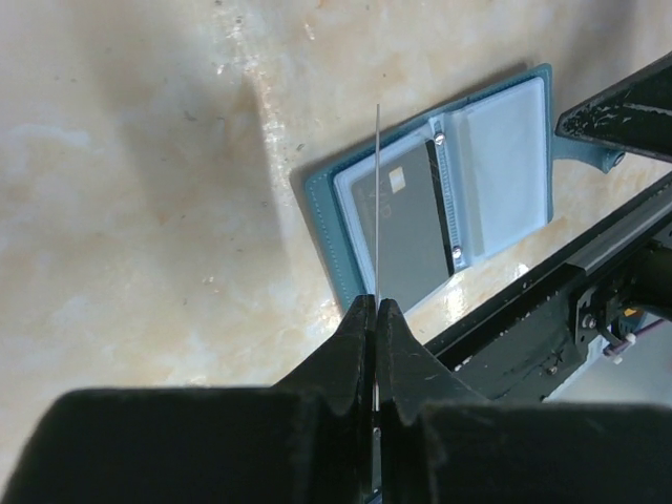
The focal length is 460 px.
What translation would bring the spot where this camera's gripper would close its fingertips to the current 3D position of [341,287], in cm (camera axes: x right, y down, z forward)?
(-1.0, -0.1, 8.3)

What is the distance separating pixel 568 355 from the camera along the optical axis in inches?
15.53

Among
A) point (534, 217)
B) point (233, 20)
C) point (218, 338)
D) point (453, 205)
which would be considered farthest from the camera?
point (534, 217)

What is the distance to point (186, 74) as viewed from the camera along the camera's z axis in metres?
0.165

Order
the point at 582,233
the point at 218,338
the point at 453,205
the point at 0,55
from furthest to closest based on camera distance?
the point at 582,233
the point at 453,205
the point at 218,338
the point at 0,55

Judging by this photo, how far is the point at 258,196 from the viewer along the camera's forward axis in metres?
0.195

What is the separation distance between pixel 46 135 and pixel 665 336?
2.157 feet

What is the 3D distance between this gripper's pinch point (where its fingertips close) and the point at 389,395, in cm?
7.7

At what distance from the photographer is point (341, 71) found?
19.4 cm

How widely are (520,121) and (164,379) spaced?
0.225m

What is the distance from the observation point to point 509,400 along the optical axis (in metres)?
0.357

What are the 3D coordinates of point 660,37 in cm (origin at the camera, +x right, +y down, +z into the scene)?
(23.8, -15.8, 30.9)

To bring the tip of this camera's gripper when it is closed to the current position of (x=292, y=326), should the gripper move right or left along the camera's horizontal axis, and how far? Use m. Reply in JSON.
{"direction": "left", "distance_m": 0.034}

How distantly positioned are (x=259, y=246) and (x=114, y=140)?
70mm

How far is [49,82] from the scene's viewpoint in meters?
0.147

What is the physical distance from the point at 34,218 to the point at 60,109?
0.122ft

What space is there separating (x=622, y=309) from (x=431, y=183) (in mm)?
294

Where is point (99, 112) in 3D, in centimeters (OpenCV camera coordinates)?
(-7.8, -4.6, 15.6)

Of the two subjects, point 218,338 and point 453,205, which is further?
point 453,205

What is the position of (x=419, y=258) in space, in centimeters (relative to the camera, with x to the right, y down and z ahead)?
(4.6, 0.4, 24.7)

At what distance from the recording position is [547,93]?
0.250 meters

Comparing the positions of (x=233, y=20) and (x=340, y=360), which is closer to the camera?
(x=340, y=360)

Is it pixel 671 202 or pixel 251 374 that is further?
pixel 671 202

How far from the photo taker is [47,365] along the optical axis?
0.581ft

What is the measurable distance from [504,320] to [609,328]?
156mm

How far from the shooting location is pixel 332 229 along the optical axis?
216 millimetres

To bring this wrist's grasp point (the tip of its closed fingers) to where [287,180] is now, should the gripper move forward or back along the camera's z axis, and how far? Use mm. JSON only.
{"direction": "forward", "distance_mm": 51}
